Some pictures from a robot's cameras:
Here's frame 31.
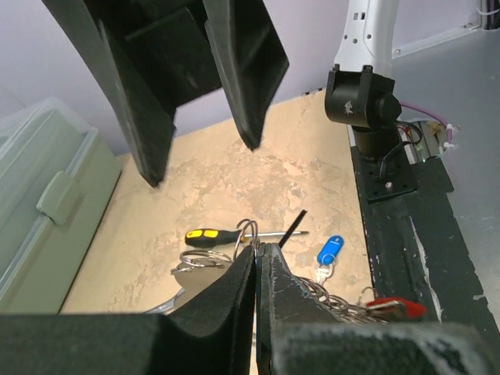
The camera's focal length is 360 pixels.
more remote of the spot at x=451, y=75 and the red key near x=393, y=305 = The spot at x=451, y=75
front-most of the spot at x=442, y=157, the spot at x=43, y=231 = The spot at x=442, y=157
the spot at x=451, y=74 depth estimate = 58.9 cm
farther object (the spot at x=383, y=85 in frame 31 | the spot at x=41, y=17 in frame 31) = The spot at x=41, y=17 in frame 31
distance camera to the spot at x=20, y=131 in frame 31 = 67.0 cm
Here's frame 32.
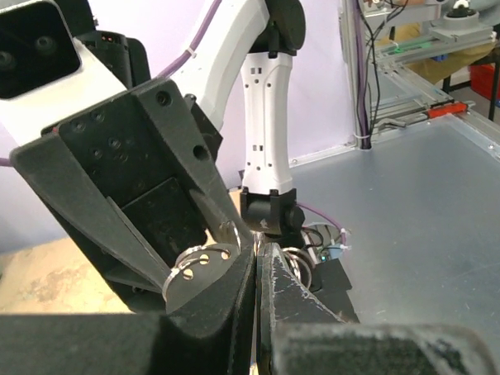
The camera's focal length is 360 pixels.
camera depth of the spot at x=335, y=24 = 69.5 cm
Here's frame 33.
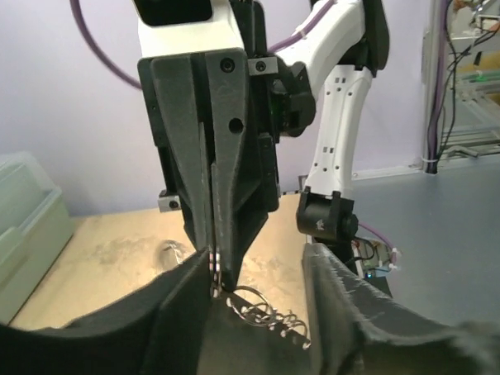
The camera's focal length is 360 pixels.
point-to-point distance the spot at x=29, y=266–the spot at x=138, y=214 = 24.7 cm
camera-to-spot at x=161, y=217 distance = 84.6 cm
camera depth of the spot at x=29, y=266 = 69.2 cm
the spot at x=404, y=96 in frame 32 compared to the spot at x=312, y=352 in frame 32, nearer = The spot at x=312, y=352 in frame 32
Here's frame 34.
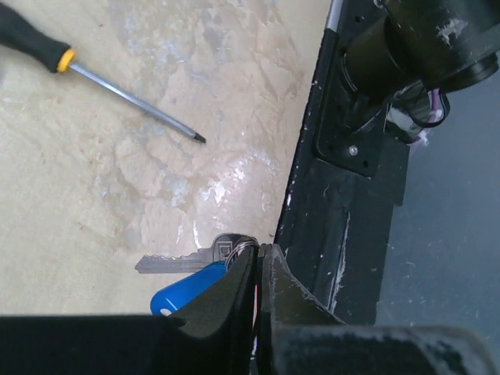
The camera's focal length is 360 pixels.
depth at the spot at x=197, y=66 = 28.1 cm
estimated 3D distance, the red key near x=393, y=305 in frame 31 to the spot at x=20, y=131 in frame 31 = 67.8 cm
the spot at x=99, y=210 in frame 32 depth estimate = 15.8 cm
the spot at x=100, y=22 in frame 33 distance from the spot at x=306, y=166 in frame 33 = 52.1 cm
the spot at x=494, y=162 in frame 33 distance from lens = 76.4 cm
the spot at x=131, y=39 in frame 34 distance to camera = 26.4 cm
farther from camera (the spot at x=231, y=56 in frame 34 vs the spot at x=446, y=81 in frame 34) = The spot at x=231, y=56 in frame 34
